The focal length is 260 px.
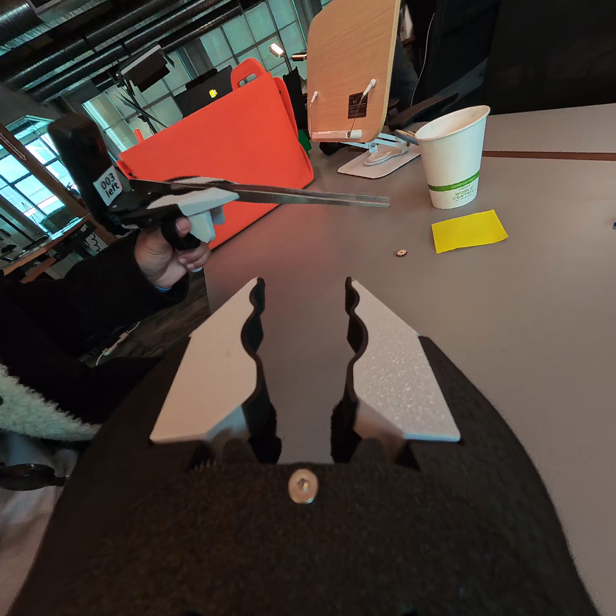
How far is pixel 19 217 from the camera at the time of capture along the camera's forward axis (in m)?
4.90

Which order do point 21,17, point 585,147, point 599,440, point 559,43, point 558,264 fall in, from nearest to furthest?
point 599,440
point 558,264
point 585,147
point 559,43
point 21,17

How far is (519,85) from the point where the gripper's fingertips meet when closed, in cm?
107.0

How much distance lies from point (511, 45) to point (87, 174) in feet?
3.65

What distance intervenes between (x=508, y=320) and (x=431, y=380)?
0.22 metres

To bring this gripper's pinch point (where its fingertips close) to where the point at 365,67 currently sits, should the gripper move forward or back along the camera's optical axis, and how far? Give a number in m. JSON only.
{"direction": "forward", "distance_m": 0.322}

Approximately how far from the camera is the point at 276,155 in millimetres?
689

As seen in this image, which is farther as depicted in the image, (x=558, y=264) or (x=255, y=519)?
(x=558, y=264)

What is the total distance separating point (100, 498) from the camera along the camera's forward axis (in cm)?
5.2

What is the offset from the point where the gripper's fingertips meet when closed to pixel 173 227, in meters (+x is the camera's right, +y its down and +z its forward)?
(-0.152, -0.077, 0.142)

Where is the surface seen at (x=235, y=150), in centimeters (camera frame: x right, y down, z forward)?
(-17.8, -38.3, 63.0)

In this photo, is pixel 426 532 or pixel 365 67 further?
pixel 365 67

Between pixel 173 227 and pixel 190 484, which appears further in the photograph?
pixel 173 227

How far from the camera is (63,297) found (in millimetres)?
365

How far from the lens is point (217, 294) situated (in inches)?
20.67

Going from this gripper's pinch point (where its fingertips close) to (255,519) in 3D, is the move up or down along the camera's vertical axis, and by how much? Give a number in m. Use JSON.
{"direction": "down", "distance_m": 0.052}

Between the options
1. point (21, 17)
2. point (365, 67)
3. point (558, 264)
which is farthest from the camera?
point (21, 17)

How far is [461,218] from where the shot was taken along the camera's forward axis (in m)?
0.37

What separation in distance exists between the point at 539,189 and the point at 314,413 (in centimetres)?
41.9

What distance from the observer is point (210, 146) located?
1.964ft

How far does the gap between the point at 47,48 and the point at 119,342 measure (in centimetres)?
585.2

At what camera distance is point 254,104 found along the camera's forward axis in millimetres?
612

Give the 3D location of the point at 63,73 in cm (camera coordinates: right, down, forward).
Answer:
(-458.6, -440.0, 485.2)

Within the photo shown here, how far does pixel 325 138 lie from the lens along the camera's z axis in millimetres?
617

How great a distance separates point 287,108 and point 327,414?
0.76m

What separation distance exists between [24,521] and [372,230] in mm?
550

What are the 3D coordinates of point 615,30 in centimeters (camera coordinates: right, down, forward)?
(68.8, -62.2, 57.9)
